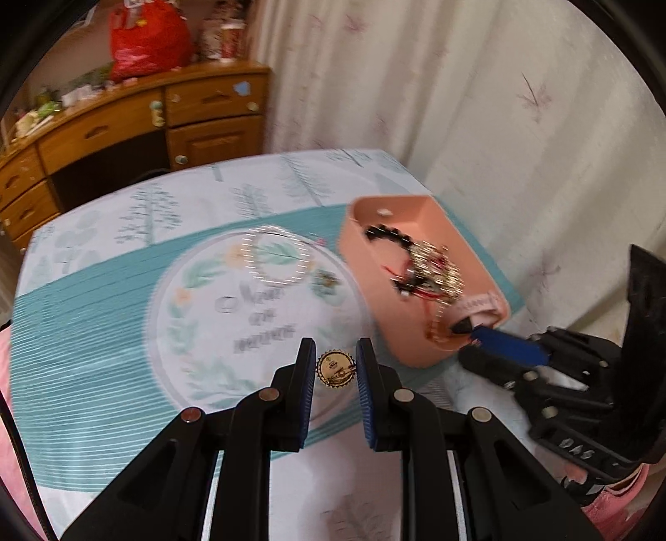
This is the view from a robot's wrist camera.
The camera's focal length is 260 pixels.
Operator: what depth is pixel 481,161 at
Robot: Approximately 30.0 cm.
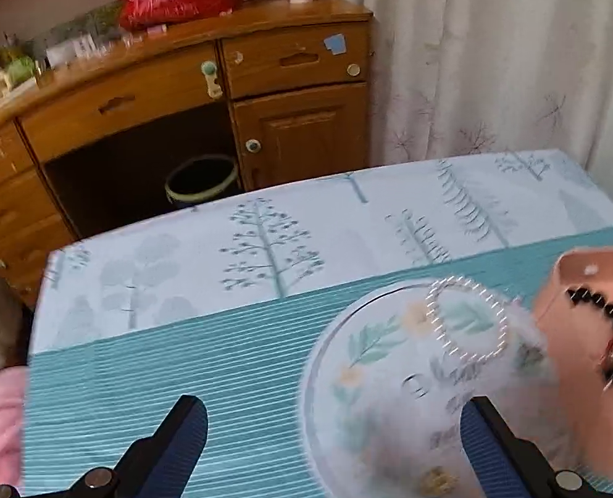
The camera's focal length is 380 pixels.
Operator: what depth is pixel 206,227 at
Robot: Approximately 36.8 cm.
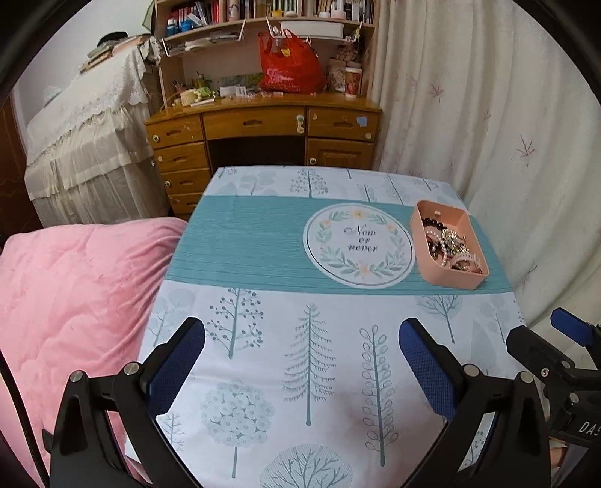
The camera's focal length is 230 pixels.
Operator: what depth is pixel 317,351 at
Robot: Approximately 28.0 cm.
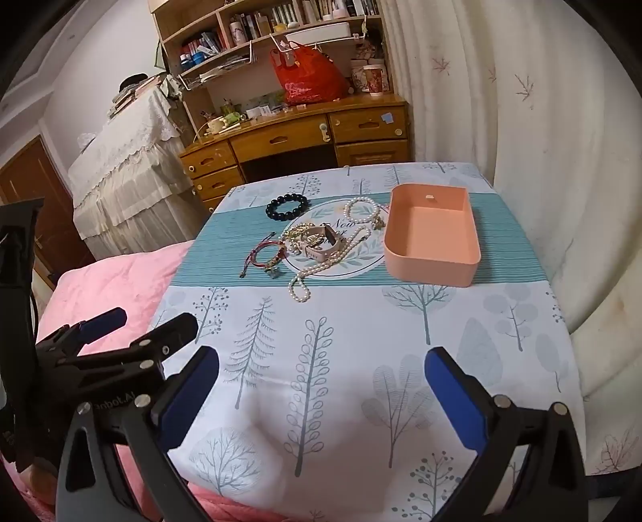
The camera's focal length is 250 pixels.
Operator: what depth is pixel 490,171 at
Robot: Approximately 47.7 cm.
